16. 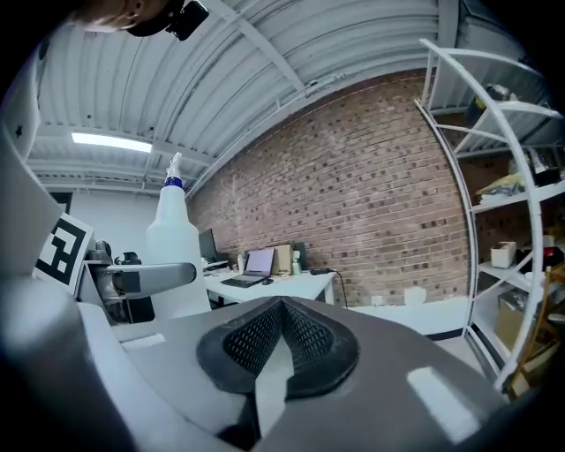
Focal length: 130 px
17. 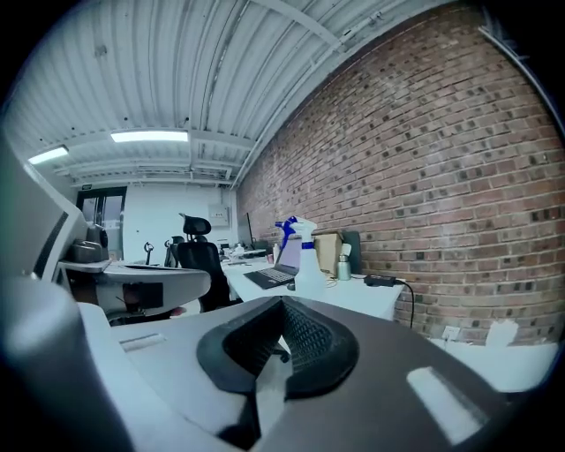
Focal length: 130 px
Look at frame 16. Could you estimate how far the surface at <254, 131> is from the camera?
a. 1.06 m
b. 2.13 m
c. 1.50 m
c
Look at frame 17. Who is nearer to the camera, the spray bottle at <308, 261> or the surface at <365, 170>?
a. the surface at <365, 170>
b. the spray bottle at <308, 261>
b
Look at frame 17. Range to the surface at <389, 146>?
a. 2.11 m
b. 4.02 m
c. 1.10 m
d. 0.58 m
d
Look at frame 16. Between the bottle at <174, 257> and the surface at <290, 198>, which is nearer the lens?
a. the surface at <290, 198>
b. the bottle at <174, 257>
b
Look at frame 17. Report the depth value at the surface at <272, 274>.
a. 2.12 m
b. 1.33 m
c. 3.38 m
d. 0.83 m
d
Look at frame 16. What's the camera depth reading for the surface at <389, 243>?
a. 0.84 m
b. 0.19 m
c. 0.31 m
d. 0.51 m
a
